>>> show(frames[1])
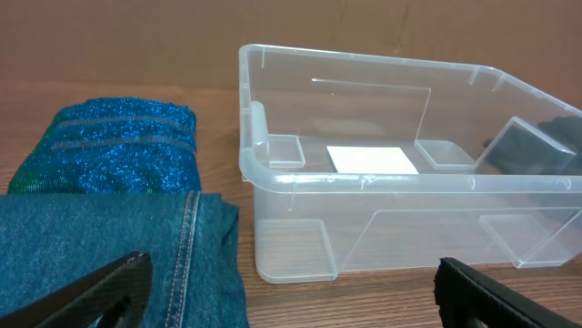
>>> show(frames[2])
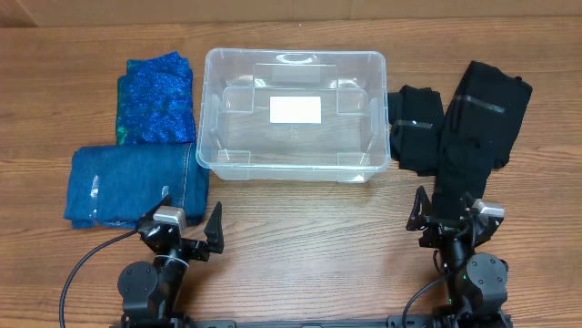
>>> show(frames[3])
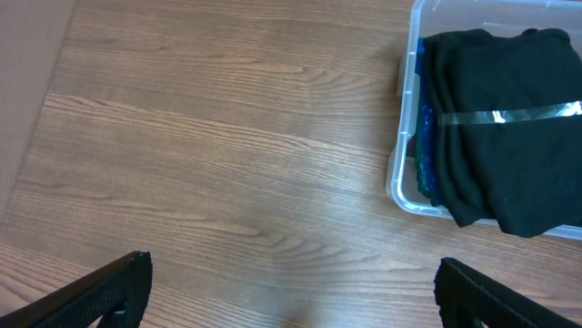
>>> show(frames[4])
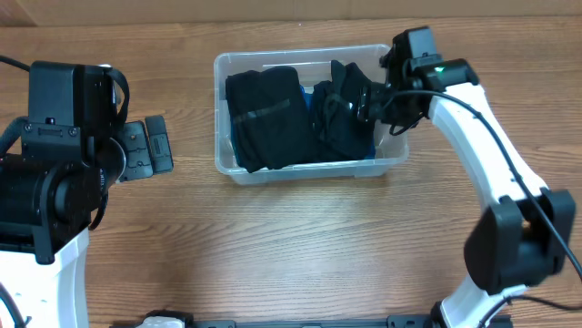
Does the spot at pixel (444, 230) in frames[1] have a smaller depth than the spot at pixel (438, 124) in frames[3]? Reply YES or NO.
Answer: YES.
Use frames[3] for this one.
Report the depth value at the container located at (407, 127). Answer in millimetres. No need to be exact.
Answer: 342 millimetres.
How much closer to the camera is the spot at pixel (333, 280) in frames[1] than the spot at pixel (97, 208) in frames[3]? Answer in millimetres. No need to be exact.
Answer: 235 millimetres.
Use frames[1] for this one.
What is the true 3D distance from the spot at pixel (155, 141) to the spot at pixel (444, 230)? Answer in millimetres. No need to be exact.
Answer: 312 millimetres.
